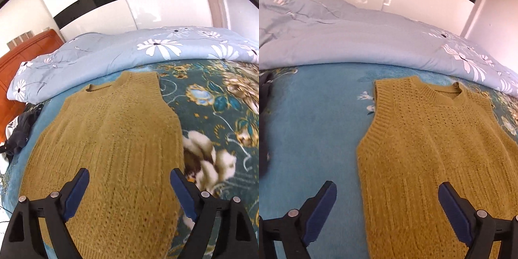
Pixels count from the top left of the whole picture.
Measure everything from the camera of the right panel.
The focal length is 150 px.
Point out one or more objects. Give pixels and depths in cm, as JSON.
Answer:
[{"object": "bed", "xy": [315, 126], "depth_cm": 24.2}, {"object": "folded flowered quilt", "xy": [335, 36], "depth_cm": 39.0}, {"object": "yellow knitted vest", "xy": [431, 155], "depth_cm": 23.4}]

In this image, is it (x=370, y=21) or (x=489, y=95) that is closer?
(x=489, y=95)

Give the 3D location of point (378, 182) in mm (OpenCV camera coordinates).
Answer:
(-13, 70, 189)

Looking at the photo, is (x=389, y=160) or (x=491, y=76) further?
(x=491, y=76)

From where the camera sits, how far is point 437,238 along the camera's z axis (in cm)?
15.1

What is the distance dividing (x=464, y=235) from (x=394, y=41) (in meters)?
0.524

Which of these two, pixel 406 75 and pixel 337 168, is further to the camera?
pixel 406 75

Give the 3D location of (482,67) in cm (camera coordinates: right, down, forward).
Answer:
(43.0, -29.6, 54.7)

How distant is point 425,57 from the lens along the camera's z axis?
42.9cm

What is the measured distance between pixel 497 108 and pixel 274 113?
2.224 ft

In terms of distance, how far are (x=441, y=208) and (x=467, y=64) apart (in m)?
0.530

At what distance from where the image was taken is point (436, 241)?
0.484ft

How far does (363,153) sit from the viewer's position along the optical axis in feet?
0.703

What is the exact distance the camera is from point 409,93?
33.3cm

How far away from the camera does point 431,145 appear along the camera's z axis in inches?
9.75

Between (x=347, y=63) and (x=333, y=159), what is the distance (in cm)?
30.4

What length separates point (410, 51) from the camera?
0.420m

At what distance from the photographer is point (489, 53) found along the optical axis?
7.052ft
